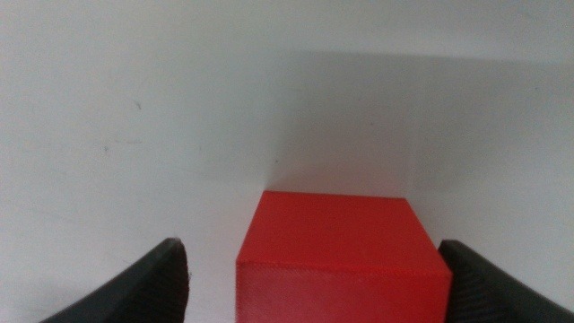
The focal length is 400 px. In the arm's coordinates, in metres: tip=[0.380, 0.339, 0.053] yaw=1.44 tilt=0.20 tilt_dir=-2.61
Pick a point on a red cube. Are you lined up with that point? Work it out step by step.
Red cube: at (341, 256)
Going straight down, the gripper lands at: (310, 269)
Gap right in the picture: about 0.009 m
Gap up in the picture: about 0.010 m
Picture right, in the arm's axes = (cos(yaw), sin(yaw)) = (cos(1.44), sin(1.44)) = (0.130, 0.991)
Picture up, in the arm's axes = (-sin(yaw), cos(yaw)) = (-0.991, 0.130)
Move = gap right * picture right + gap up * picture up = 0.009 * (0.130, 0.991) + 0.010 * (-0.991, 0.130) = (-0.009, 0.010) m
New position = tip + move = (0.380, 0.339) + (-0.009, 0.010) = (0.371, 0.349) m
Length of the move = sqrt((-0.009)^2 + 0.010^2) = 0.013 m
Lined up (within 0.02 m)? 0.013 < 0.02, so yes
